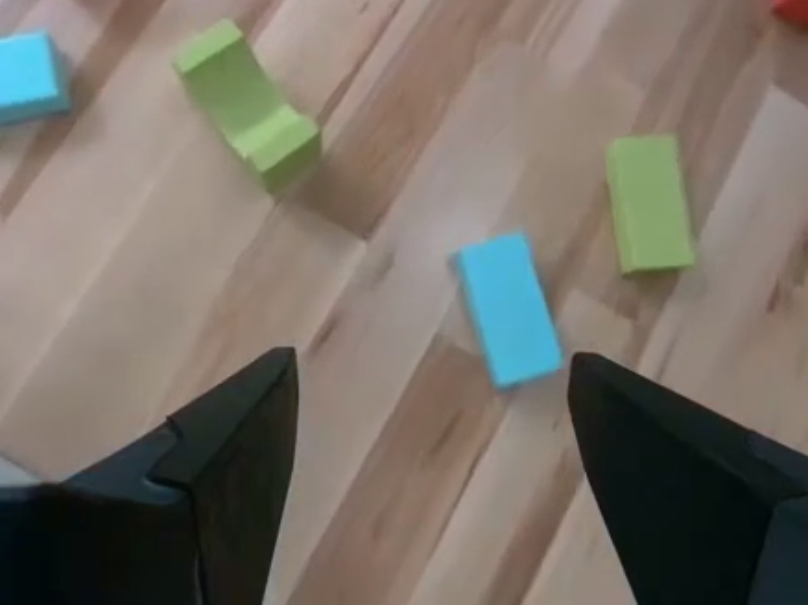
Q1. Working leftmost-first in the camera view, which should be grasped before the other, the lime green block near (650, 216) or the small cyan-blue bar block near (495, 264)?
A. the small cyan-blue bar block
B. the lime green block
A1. A. the small cyan-blue bar block

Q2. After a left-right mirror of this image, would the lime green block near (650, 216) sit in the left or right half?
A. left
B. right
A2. A. left

